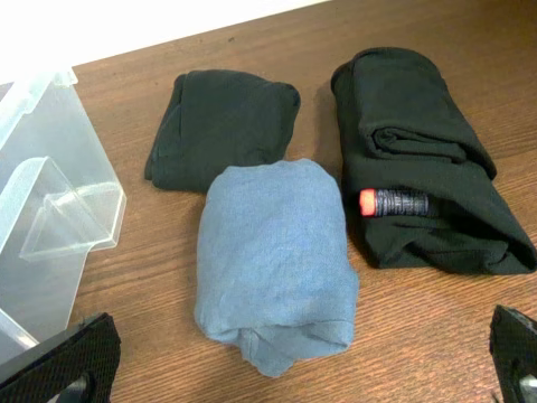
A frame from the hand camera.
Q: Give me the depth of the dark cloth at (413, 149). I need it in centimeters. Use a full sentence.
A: The distance between the lens and the dark cloth at (413, 149) is 25.8 cm.
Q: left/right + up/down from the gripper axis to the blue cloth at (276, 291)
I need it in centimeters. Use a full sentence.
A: In the gripper frame, pointing the fingers straight at the blue cloth at (276, 291) calls for a shift of 0.7 cm left and 4.7 cm down.
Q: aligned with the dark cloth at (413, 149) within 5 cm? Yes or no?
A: No
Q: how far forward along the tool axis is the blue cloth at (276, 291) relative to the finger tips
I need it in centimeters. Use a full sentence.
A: In the gripper's forward direction, the gap from the tips to the blue cloth at (276, 291) measures 7.6 cm.
